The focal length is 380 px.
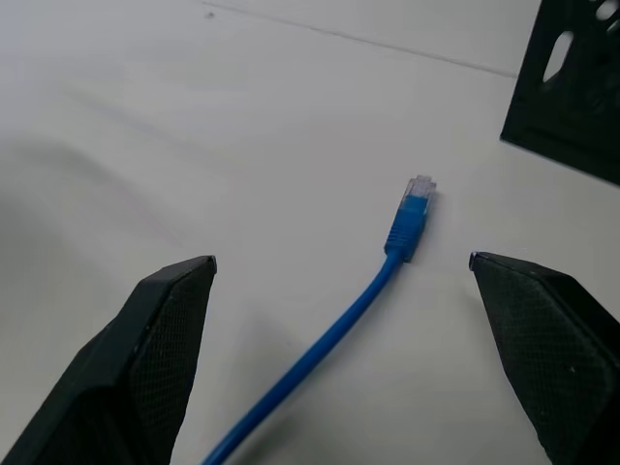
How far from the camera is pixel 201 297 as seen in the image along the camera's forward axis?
0.091 meters

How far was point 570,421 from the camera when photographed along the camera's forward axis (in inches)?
2.51

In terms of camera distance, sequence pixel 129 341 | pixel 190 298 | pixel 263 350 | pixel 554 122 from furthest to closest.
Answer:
pixel 554 122 > pixel 263 350 > pixel 190 298 > pixel 129 341

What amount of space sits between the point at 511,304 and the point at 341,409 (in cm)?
5.3

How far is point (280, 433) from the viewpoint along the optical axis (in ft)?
0.337

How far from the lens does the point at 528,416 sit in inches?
2.95

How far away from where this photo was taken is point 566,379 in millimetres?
65

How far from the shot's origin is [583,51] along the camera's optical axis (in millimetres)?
144

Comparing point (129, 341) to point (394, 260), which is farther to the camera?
point (394, 260)

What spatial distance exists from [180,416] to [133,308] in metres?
0.024

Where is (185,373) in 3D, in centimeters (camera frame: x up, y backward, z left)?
(-2.9, -7.8, 2.4)

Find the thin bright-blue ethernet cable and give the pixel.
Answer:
(329, 335)

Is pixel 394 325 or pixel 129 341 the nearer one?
pixel 129 341

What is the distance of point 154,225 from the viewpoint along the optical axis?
6.76 inches

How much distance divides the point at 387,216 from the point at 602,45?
9.9cm

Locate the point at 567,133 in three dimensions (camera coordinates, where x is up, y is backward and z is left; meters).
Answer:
(0.043, -0.163, -0.113)

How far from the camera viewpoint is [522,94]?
0.552 feet

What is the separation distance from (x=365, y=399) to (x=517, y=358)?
42 mm
